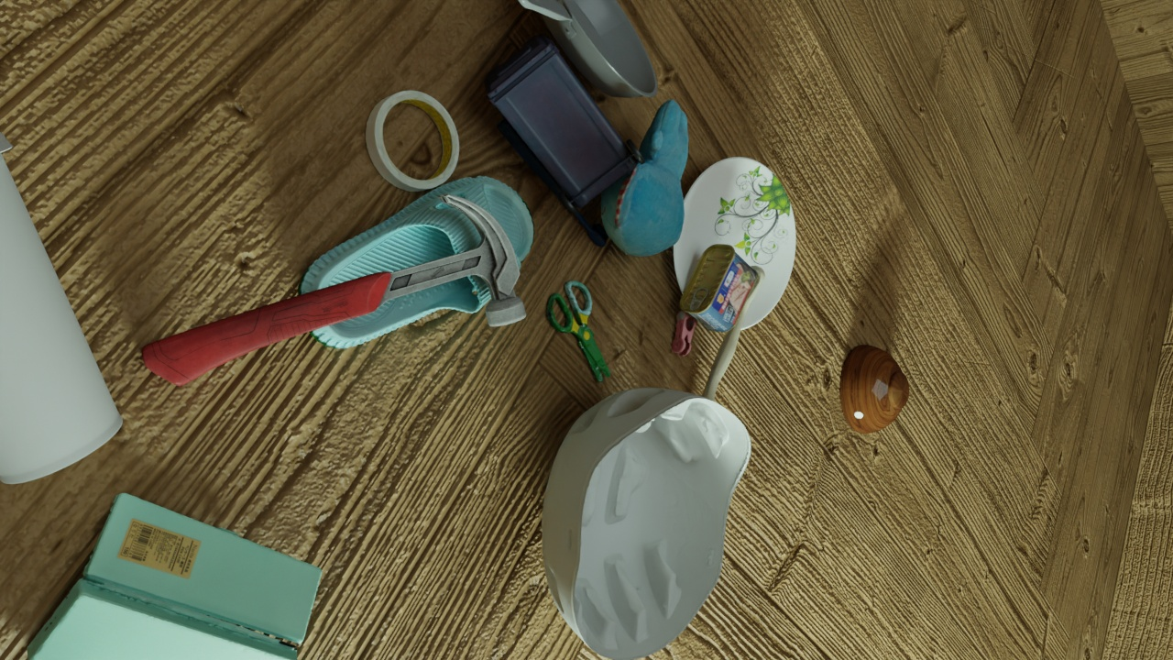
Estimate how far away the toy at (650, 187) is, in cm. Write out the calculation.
Edges: (664, 102), (654, 255)
Real span across the view ≈ 17.6 cm
Span in the image = √((664 - 654)² + (255 - 102)²) = 153 px
Focal length ≈ 840 px
Depth = focal length × real span / span in the image = 840 × 17.6 / 153 = 96.6 cm
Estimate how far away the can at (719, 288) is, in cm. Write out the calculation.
Edges: (736, 252), (697, 322)
Real span across the view ≈ 10.0 cm
Span in the image = √((736 - 697)² + (322 - 252)²) = 80 px
Depth = focal length × real span / span in the image = 840 × 10.0 / 80 = 105.0 cm
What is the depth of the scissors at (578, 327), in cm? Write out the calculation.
Edges: (573, 280), (597, 382)
Real span across the view ≈ 12.1 cm
Span in the image = √((597 - 573)² + (382 - 280)²) = 105 px
Depth = focal length × real span / span in the image = 840 × 12.1 / 105 = 96.8 cm
